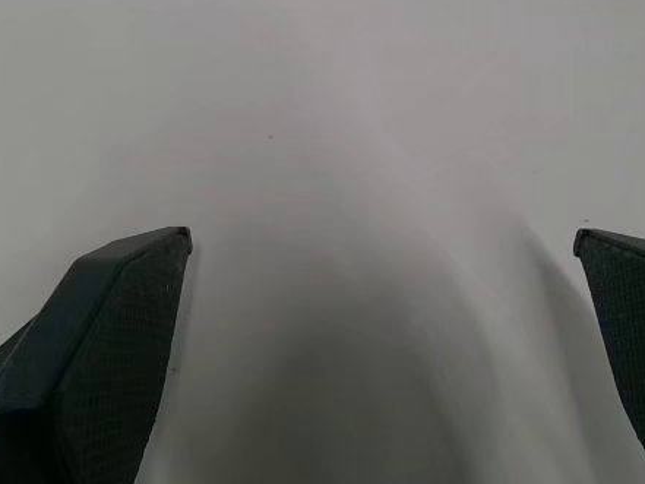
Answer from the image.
<question>Point 274,228 closer than 5.4cm to the lens? Yes or no?</question>
<answer>no</answer>
<question>How much distance separates the camera from point 97,462? Roughly is fine.</question>
<answer>approximately 7cm</answer>
<question>Quick one: how much further out is point 341,120 than point 562,274? Roughly is fine.</question>
<answer>approximately 2cm</answer>
<question>How far is point 617,328 from me, looking through this camera? Roughly is fine.</question>
<answer>approximately 9cm</answer>
